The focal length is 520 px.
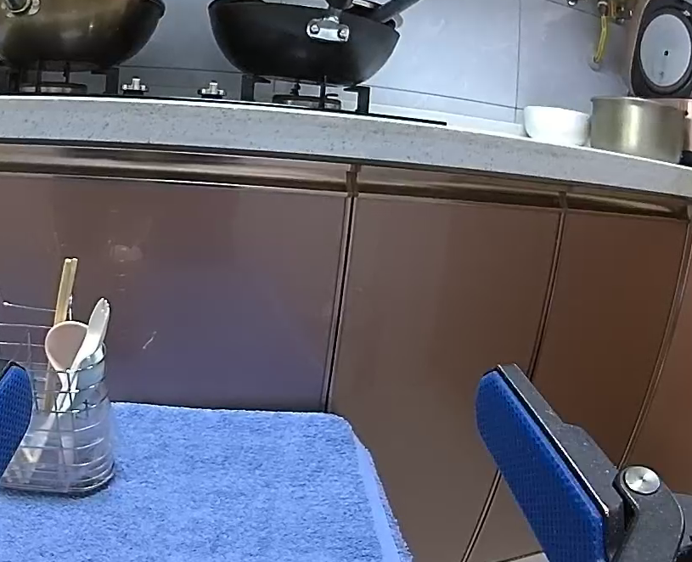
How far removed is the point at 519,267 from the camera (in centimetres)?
64.4

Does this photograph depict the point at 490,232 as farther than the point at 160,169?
Yes

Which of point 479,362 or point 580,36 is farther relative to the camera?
point 580,36

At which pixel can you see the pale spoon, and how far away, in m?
(64,341), 0.387 m

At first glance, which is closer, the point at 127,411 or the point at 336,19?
the point at 127,411

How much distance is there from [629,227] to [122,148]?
67.4 cm

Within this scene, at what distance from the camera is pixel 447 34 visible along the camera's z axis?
3.575ft

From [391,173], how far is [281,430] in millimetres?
303

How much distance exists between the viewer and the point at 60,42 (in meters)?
0.61

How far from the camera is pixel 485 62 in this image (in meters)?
1.13

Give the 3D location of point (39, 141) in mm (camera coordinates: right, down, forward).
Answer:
(-306, -136, 448)

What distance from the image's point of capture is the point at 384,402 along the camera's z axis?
0.65 m

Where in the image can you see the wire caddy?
[59,425]

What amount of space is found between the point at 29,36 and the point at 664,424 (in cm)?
118.2

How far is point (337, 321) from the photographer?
596mm

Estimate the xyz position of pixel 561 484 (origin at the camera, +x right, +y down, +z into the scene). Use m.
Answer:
(0.038, 0.036, 0.081)

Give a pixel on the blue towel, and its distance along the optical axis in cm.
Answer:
(210, 551), 37.0 cm

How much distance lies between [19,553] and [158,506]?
0.13m

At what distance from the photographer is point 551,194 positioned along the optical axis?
627mm

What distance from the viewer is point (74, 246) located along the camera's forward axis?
0.49 meters
